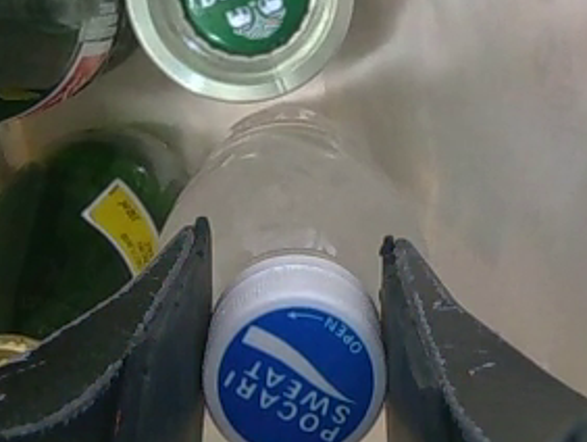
depth of the surface at (44, 399) = 7.8cm
depth to the surface at (409, 399) = 9.4cm
the surface at (573, 418) observed depth = 7.2cm
depth to the surface at (325, 9) = 18.5cm
Distance (the surface at (573, 418), the surface at (80, 213)) = 18.6cm
lens-to-surface at (413, 340) distance = 9.8cm
closer: the surface at (155, 334) or the surface at (80, 213) = the surface at (155, 334)
